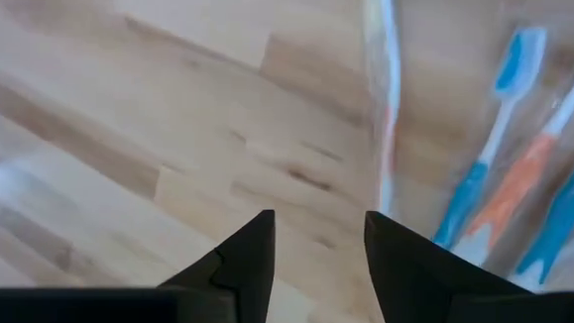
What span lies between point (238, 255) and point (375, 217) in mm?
47

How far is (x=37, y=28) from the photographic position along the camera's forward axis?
267 mm

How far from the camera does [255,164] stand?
21.7 cm

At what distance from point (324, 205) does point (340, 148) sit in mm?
39

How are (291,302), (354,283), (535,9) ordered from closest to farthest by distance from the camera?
(535,9), (354,283), (291,302)

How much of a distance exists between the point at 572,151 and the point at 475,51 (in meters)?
0.066

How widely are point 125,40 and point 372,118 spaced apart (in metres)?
0.186

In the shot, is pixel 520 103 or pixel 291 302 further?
pixel 291 302

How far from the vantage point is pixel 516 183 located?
0.530ft

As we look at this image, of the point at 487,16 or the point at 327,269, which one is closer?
the point at 487,16

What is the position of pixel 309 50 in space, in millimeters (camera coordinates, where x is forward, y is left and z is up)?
(187, -13, 65)

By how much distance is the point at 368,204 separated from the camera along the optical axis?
0.193 meters

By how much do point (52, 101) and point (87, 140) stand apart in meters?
0.049

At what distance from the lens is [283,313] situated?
0.770 ft

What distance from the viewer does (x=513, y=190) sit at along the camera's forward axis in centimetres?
16.2

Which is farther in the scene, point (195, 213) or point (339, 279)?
point (195, 213)

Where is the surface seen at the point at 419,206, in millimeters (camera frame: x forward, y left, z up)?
(182, -76, -26)

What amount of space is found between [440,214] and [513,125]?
0.058 m

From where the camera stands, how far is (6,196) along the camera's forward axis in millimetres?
337

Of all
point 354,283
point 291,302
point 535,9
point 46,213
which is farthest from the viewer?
point 46,213

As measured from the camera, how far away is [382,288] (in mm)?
88

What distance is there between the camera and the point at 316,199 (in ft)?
0.674

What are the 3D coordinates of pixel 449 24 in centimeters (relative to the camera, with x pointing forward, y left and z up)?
(15.9, -8.1, 6.8)
